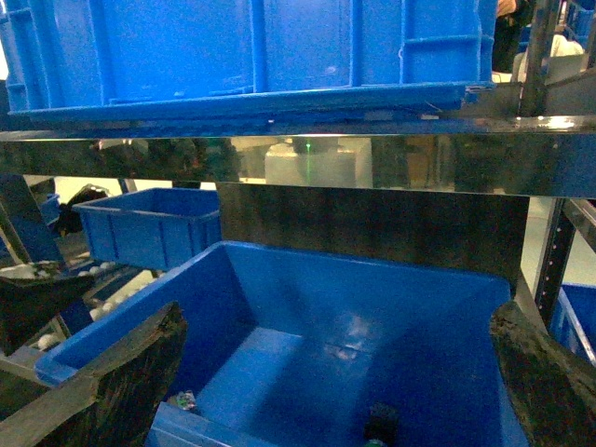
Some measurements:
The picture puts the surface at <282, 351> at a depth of 0.630 m.
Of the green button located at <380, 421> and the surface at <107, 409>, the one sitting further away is the green button located at <380, 421>.
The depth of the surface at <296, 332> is 0.665 m.
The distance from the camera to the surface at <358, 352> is 0.613 m.
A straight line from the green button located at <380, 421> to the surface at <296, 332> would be 0.242 m long.
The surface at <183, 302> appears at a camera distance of 0.581 m.
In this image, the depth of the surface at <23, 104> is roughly 0.344 m.
